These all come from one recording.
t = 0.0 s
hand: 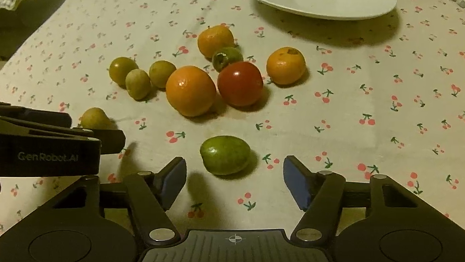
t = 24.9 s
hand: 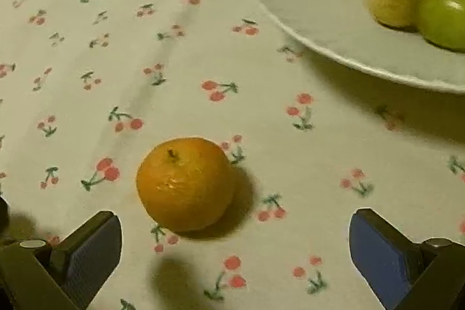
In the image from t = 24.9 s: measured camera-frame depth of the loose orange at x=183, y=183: 171 mm
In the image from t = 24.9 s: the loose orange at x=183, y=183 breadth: 36 mm
